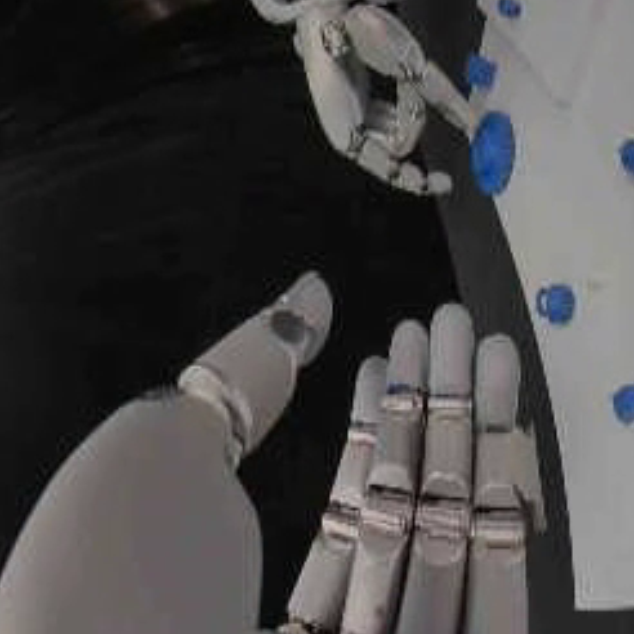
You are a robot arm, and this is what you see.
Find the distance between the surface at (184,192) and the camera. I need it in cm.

Around 90.6 cm

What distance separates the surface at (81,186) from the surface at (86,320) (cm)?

Around 47.0 cm

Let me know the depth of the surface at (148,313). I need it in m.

Around 0.738 m

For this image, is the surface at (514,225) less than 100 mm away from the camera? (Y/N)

N

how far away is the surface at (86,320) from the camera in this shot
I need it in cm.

Around 73.5 cm

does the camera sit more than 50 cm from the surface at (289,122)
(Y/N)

Y

